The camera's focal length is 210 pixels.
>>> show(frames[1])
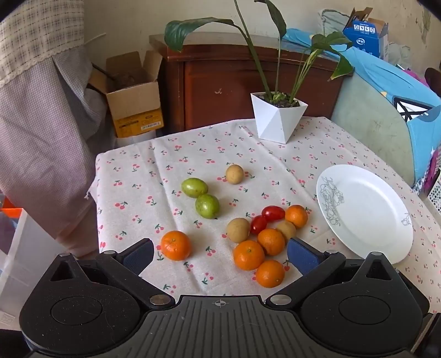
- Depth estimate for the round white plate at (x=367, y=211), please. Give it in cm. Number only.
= 27.6
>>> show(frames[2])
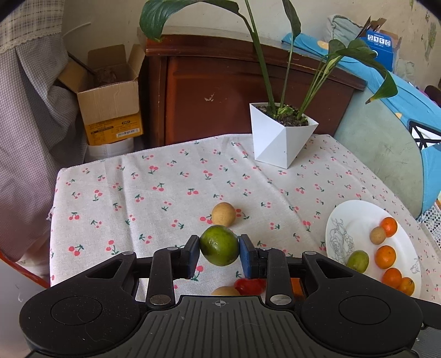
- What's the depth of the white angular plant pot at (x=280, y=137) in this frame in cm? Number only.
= 27.7
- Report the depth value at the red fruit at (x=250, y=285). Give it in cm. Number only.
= 16.9
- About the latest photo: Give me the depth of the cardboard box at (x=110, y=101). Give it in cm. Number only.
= 32.9
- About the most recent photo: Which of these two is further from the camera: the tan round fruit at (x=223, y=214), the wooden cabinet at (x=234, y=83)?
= wooden cabinet
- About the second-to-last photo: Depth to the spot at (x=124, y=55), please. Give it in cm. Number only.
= 53.4
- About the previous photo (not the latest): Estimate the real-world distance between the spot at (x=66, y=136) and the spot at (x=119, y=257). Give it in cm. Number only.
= 37.0
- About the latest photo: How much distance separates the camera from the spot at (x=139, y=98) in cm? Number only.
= 35.3
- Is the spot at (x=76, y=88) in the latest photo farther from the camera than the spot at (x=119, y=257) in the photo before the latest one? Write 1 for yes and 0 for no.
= 1
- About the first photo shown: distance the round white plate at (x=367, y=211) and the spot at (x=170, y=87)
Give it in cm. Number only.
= 44.7
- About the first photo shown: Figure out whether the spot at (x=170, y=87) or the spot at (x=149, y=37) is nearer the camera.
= spot at (x=170, y=87)
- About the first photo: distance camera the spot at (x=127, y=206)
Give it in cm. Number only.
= 25.5
